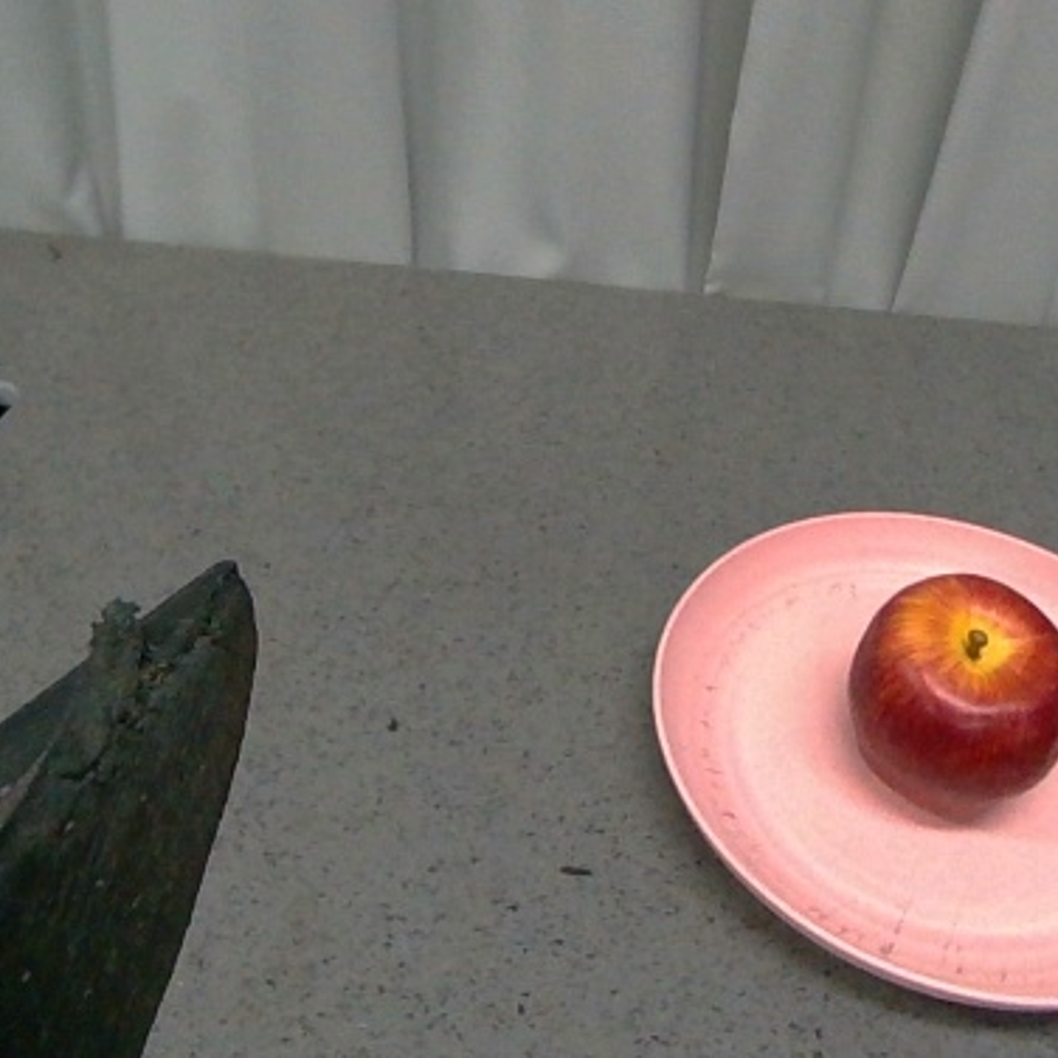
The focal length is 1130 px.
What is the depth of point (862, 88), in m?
0.678
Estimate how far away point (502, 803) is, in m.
0.415
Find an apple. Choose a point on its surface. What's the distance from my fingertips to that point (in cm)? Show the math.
Where the fingertips would meet: pixel (722, 603), depth: about 10.2 cm
Apple: pixel (963, 690), depth: about 38.1 cm
Forward = object depth - fingertip depth = 38.1 - 10.2 = 27.9 cm
Right of the fingertips: about 11.1 cm
Down from the fingertips: about 8.1 cm
Straight-line distance = sqrt(forward^2 + right^2 + down^2) = sqrt(27.9^2 + 11.1^2 + 8.1^2) = 31.1 cm
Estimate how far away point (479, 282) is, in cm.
75.2
